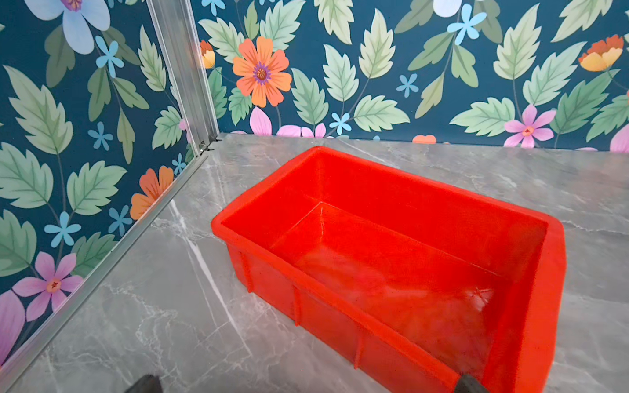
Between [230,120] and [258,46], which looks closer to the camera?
[258,46]

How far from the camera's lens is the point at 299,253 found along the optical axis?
255 mm

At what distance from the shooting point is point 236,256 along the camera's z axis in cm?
20.9

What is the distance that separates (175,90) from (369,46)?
271 mm

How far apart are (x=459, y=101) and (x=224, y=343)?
1.325ft

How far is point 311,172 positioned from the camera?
0.903ft

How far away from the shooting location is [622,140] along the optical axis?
39.2cm

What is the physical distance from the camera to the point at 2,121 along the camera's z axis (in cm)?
24.1

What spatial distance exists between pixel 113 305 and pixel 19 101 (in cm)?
17.8

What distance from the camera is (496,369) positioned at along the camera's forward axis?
0.150m

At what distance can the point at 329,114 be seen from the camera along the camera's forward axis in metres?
0.463

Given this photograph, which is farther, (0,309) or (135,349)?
(0,309)

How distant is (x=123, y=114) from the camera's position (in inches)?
13.86

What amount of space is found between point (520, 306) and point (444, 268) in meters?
0.071

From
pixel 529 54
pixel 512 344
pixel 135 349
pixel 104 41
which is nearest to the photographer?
pixel 512 344

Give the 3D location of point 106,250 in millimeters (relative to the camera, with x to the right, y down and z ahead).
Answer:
(-231, 57, 327)

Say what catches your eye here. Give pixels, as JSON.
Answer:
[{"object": "red bin", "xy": [332, 322]}]

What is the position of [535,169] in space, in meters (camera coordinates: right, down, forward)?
(0.262, -0.029, 0.350)
